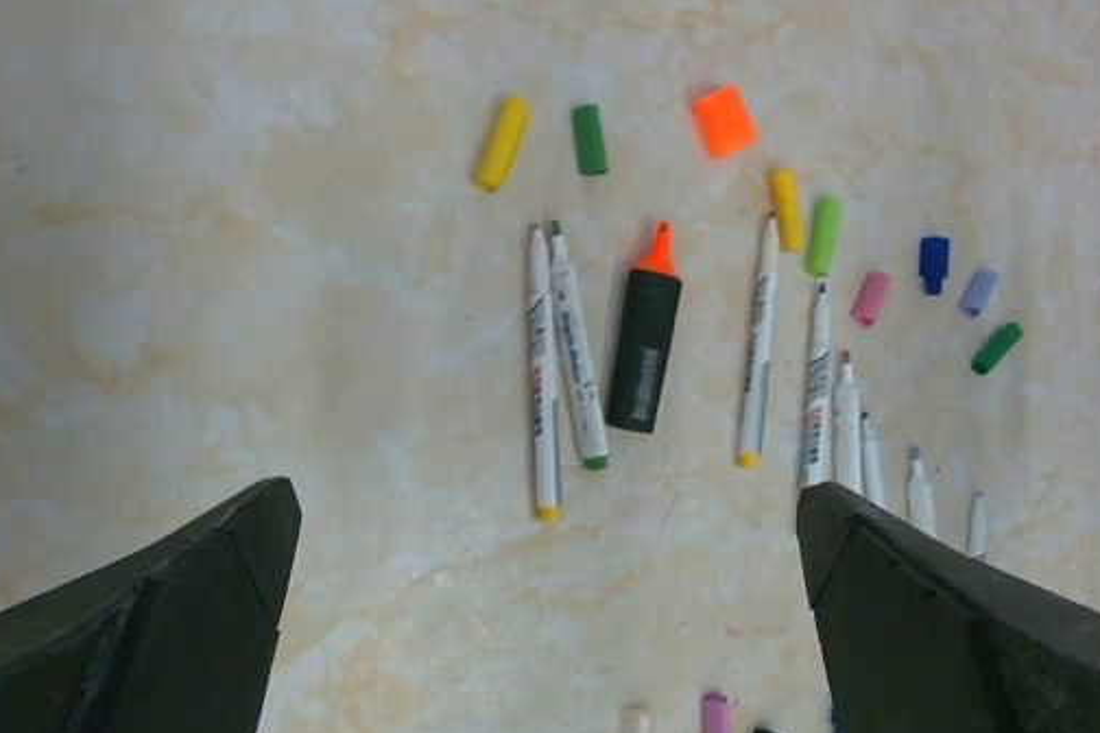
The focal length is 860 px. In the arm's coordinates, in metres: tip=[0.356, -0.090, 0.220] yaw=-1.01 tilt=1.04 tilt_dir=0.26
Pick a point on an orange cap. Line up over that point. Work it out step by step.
Orange cap: pixel (723, 121)
Going straight down, the gripper lands at: (320, 493)
Error right in the image ≈ 0.187 m
Error up in the image ≈ 0.180 m
Image right, in the arm's axes = (cos(yaw), sin(yaw)) = (cos(-1.01), sin(-1.01)) = (0.532, -0.847)
Image up, in the arm's axes = (-sin(yaw), cos(yaw)) = (0.847, 0.532)
Move = error right × image right + error up × image up = 0.187 × (0.532, -0.847) + 0.180 × (0.847, 0.532) = (0.252, -0.063) m
New position = tip + move = (0.356, -0.090) + (0.252, -0.063) = (0.608, -0.153) m
Length of the move = √(0.252² + (-0.063)²) = 0.260 m
Lined up before moving (within 0.02 m)? 0.260 ≥ 0.02, so no
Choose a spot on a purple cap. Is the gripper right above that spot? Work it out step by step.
Purple cap: pixel (716, 729)
Going straight down, the gripper lands at: (320, 493)
Error right in the image ≈ 0.193 m
Error up in the image ≈ -0.115 m
Image right, in the arm's axes = (cos(yaw), sin(yaw)) = (cos(-1.01), sin(-1.01)) = (0.532, -0.847)
Image up, in the arm's axes = (-sin(yaw), cos(yaw)) = (0.847, 0.532)
Move = error right × image right + error up × image up = 0.193 × (0.532, -0.847) + (-0.115) × (0.847, 0.532) = (0.005, -0.225) m
New position = tip + move = (0.356, -0.090) + (0.005, -0.225) = (0.361, -0.315) m
Length of the move = √(0.005² + (-0.225)²) = 0.225 m
Lined up (within 0.02 m)? 0.225 ≥ 0.02, so no
